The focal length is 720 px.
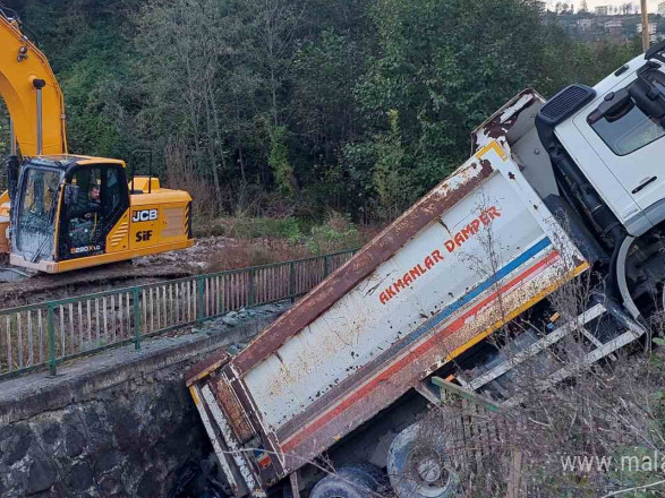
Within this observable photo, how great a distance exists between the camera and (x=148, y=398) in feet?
24.8

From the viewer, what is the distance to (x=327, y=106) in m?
19.0

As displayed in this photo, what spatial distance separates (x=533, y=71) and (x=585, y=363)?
47.3 feet

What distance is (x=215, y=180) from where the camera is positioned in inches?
733

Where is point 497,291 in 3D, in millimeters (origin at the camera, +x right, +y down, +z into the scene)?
(1290, 331, 5565)

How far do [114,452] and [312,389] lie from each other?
215cm

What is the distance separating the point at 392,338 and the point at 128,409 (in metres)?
2.92

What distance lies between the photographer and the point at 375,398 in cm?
611

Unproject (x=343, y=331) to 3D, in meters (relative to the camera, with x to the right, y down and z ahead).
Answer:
(0.10, 0.72, 6.33)

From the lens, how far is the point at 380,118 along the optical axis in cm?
1704

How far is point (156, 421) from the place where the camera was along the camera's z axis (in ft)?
24.8

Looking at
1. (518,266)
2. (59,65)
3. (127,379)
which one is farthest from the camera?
(59,65)

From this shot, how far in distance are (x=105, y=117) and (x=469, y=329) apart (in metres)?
16.2

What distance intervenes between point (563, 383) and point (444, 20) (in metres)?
12.2

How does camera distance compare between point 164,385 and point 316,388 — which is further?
point 164,385

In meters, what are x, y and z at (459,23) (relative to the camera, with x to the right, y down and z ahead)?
(2.75, -4.89, 15.48)

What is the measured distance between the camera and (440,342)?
590cm

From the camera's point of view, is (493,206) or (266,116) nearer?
(493,206)

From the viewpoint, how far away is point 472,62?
50.0 feet

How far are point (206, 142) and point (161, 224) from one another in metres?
7.94

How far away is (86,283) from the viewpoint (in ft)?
34.6

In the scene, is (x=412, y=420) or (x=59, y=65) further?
(x=59, y=65)

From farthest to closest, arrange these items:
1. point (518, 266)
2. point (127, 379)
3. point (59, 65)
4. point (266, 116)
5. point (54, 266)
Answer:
point (59, 65)
point (266, 116)
point (54, 266)
point (127, 379)
point (518, 266)
